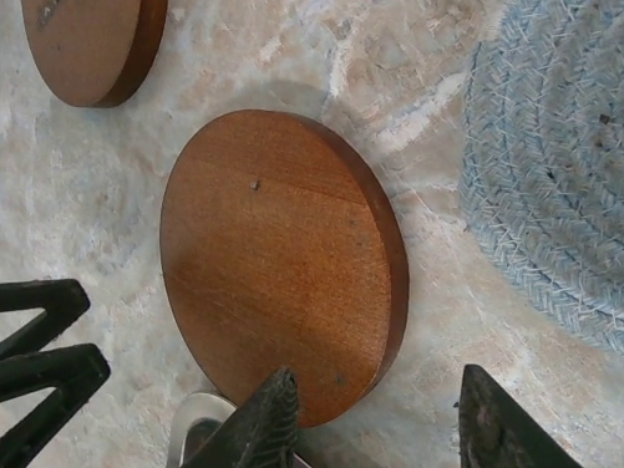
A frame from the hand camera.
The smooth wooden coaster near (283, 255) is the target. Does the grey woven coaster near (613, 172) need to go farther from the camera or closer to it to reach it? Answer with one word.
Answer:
Farther.
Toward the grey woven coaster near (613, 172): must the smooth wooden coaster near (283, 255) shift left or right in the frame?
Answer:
Right.
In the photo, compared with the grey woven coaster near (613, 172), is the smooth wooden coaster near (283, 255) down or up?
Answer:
Down.
